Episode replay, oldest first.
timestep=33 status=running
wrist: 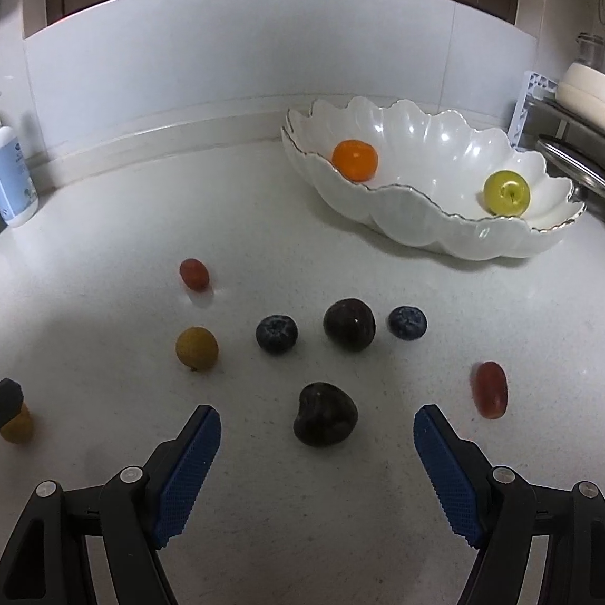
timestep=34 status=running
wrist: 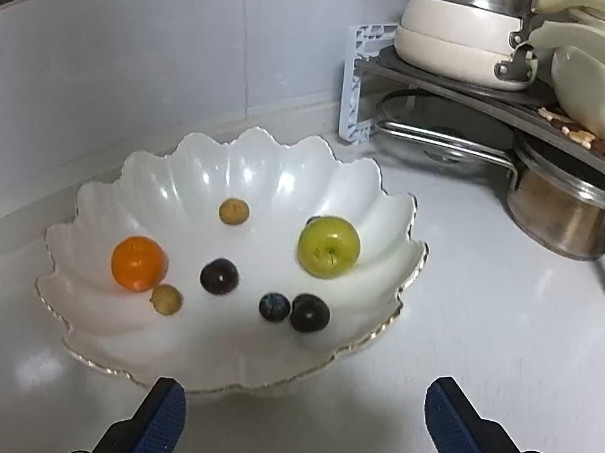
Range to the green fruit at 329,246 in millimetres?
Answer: Roughly 286 mm.
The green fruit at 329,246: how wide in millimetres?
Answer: Roughly 48 mm.
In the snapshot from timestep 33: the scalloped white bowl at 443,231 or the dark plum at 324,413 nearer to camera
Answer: The dark plum.
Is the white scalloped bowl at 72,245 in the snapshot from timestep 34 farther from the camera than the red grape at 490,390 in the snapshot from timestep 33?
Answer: Yes.
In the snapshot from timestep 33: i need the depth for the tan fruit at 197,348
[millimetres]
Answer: Roughly 154 mm.
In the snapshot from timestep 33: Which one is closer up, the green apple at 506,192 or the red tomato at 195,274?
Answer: The red tomato.
